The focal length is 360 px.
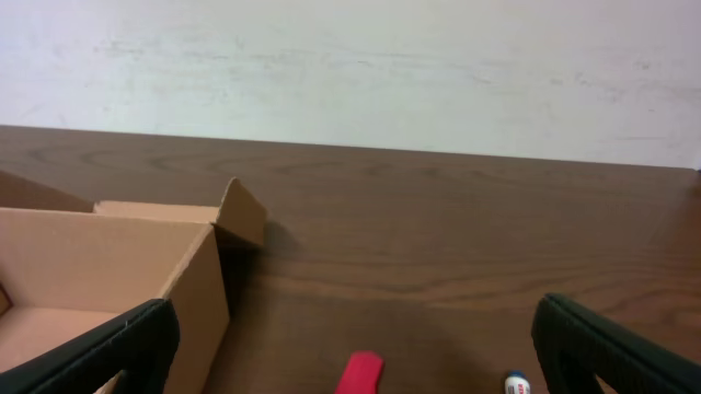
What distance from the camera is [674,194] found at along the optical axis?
1.703 ft

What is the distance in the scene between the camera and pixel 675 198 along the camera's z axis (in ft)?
1.671

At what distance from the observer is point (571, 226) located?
43.7 cm

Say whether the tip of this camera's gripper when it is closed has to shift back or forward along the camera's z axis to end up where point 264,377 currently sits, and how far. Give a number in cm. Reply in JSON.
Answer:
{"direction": "forward", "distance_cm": 16.1}

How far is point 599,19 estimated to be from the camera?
1.610 ft

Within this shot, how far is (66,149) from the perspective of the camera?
0.556 metres

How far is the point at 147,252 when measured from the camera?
0.853 feet

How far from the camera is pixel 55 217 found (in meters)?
0.253

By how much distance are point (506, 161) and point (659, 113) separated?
240 millimetres

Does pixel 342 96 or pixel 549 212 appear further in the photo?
pixel 342 96

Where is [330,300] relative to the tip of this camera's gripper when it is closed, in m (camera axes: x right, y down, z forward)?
(-0.015, 0.060, 0.225)

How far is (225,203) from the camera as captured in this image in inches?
9.96

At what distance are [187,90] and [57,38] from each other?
204mm

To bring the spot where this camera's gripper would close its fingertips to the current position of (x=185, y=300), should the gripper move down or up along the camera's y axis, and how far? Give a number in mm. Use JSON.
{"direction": "down", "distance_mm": 27}

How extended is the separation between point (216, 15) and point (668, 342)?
2.085 feet

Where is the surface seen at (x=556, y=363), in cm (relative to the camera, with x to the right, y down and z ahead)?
(5.2, 4.1, 8.6)

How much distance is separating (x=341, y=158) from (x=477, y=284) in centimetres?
30.4

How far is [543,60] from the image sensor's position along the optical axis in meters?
0.522

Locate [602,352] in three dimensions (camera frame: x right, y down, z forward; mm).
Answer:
(52, 32, 72)

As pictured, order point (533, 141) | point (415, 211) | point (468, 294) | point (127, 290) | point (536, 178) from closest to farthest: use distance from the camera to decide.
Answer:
point (127, 290), point (468, 294), point (415, 211), point (536, 178), point (533, 141)

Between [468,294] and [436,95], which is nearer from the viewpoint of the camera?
[468,294]

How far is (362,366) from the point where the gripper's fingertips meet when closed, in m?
0.191

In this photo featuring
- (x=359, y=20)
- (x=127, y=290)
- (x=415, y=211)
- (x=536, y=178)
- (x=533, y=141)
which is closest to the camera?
(x=127, y=290)

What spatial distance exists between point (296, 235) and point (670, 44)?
0.591 m

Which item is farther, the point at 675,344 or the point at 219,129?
the point at 219,129

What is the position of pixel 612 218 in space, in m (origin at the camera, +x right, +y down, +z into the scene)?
(0.344, 0.030, 0.456)

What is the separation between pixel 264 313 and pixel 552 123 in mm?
530
